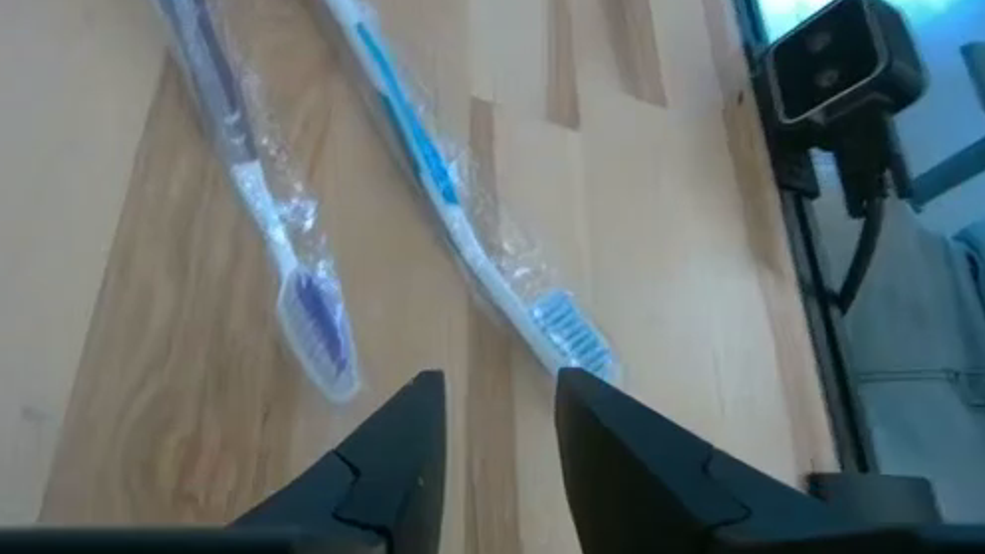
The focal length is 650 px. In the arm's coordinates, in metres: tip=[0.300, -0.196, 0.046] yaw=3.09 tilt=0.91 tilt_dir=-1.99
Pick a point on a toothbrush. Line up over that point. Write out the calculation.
Toothbrush: at (310, 314)
Where the gripper would land: (395, 459)
Offset right in the image ≈ -0.026 m
Offset up in the image ≈ 0.031 m
Image right, in the arm's axes = (cos(yaw), sin(yaw)) = (cos(3.09), sin(3.09)) = (-0.999, 0.052)
Image up, in the arm's axes = (-sin(yaw), cos(yaw)) = (-0.052, -0.999)
Move = offset right × image right + offset up × image up = -0.026 × (-0.999, 0.052) + 0.031 × (-0.052, -0.999) = (0.024, -0.032) m
New position = tip + move = (0.300, -0.196) + (0.024, -0.032) = (0.324, -0.228) m
Distance to move = √(0.024² + (-0.032)²) = 0.040 m
Lined up to begin with (within 0.02 m)? 0.040 ≥ 0.02, so no
